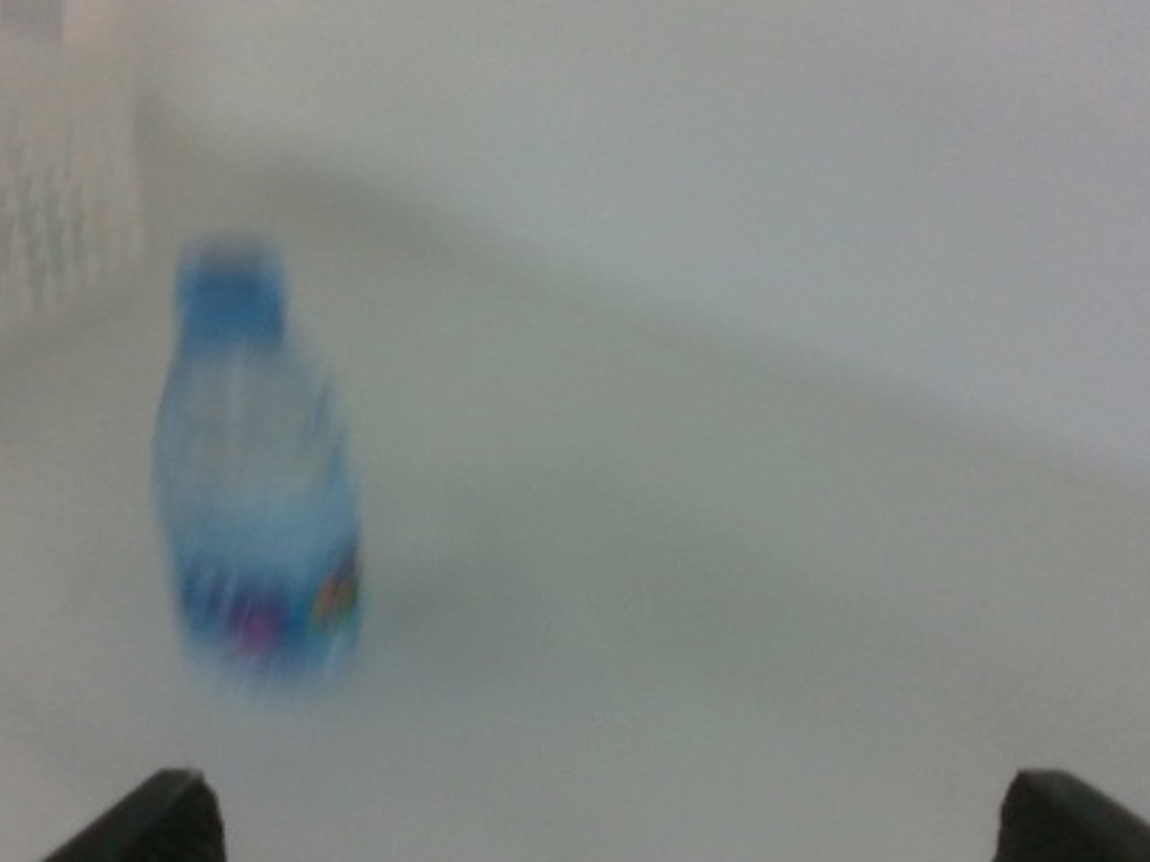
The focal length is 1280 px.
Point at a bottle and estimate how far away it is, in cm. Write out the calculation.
Pixel: (266, 479)
Opposite edges: (155, 476), (346, 447)
Span in pixels = sqrt((346 - 155)^2 + (476 - 447)^2) = 193 px
Actual span ≈ 6.0 cm
Depth = focal length * actual span / span in pixels = 1280 * 6.0 / 193 = 39.8 cm
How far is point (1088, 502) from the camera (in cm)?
57.7
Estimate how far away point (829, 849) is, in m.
0.413
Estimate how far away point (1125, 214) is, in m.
0.525
